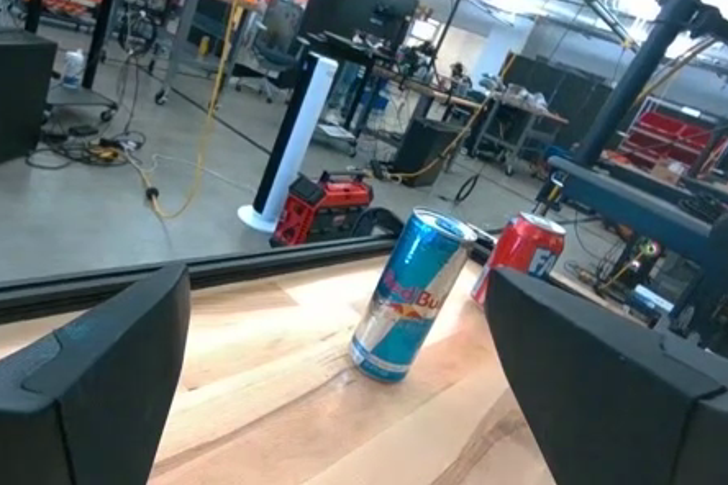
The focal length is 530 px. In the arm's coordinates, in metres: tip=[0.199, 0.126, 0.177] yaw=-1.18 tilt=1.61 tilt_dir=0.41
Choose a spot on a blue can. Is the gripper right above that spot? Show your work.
Blue can: pixel (430, 251)
Where the gripper would land: below the image
Gap right in the image ≈ 0.118 m
Gap up in the image ≈ 0.255 m
Image right, in the arm's axes = (cos(yaw), sin(yaw)) = (cos(-1.18), sin(-1.18)) = (0.381, -0.925)
Image up, in the arm's axes = (-sin(yaw), cos(yaw)) = (0.925, 0.381)
Move = gap right × image right + gap up × image up = 0.118 × (0.381, -0.925) + 0.255 × (0.925, 0.381) = (0.281, -0.012) m
Target = tip + move = (0.199, 0.126) + (0.281, -0.012) = (0.480, 0.114) m
Distance to move = √(0.281² + (-0.012)²) = 0.281 m
Lined up (within 0.02 m)? 0.281 ≥ 0.02, so no
